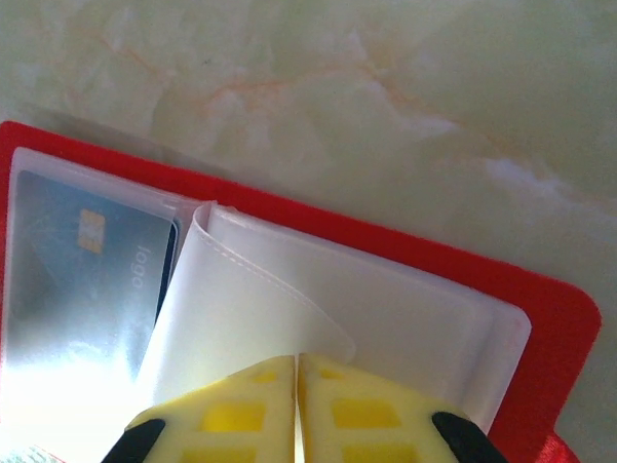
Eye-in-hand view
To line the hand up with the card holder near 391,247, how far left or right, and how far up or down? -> right by 2.0 cm, then up by 3.0 cm
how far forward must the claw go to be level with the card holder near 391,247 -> roughly 0.7 cm
